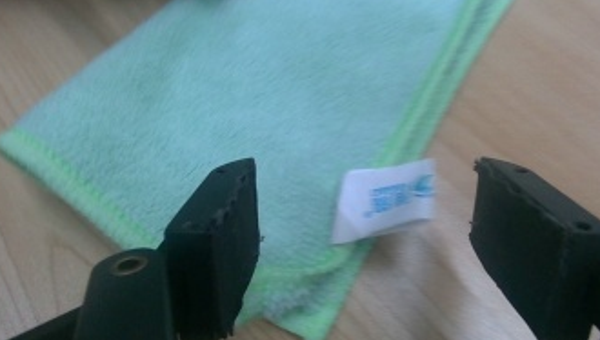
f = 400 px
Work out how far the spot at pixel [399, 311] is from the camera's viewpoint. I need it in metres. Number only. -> 0.117
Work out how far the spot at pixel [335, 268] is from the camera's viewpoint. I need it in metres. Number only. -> 0.124
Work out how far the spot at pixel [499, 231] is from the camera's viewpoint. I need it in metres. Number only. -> 0.083
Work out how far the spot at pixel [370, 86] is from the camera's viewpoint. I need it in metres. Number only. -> 0.152
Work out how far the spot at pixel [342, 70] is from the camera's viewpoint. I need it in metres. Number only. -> 0.157
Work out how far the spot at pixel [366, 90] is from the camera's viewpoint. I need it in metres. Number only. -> 0.152
